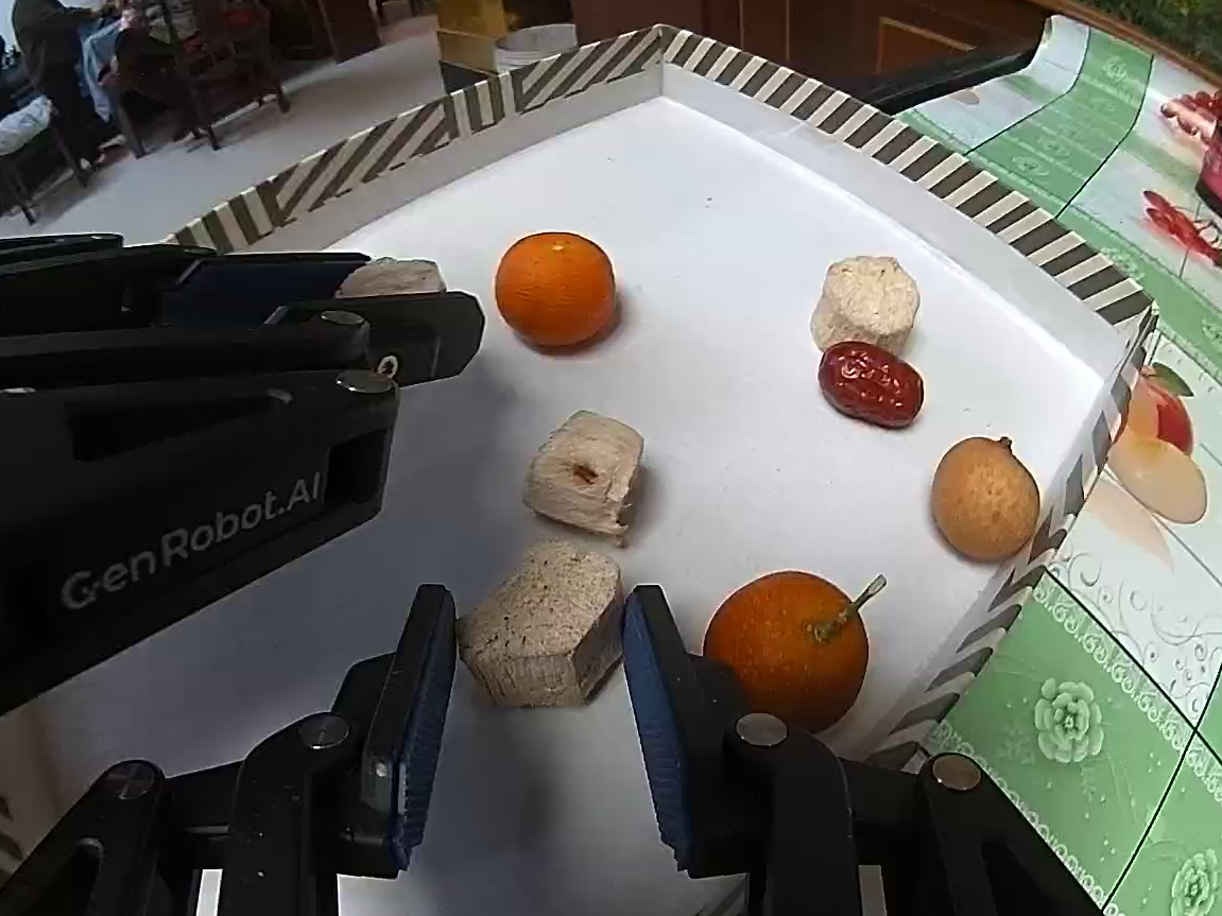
For the orange near <554, 288>, the width is 1.2 inches.
From the viewpoint of this photo, the tan round fruit near <985, 503> is 4.5 inches away.
